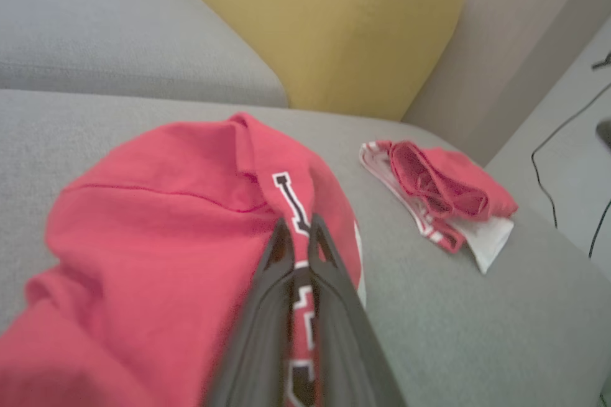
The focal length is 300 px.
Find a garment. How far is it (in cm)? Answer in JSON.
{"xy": [457, 202], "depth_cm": 30.2}
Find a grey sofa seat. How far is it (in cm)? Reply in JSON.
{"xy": [499, 339], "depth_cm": 25.1}
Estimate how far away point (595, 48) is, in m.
0.638
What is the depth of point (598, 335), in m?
0.314
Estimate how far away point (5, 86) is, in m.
0.368
